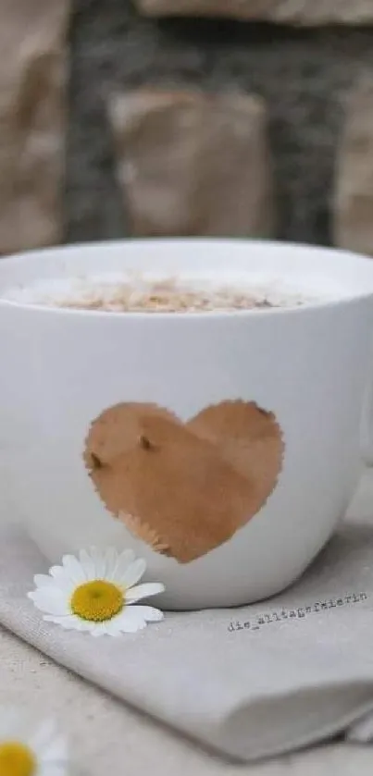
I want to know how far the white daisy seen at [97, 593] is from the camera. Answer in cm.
39.9 cm

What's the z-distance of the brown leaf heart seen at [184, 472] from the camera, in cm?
39.3 cm

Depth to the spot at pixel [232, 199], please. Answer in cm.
59.1 cm

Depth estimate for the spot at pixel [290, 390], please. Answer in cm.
39.5 cm

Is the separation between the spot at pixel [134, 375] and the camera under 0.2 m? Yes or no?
no

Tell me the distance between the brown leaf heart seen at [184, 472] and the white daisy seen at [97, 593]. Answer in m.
0.036 m

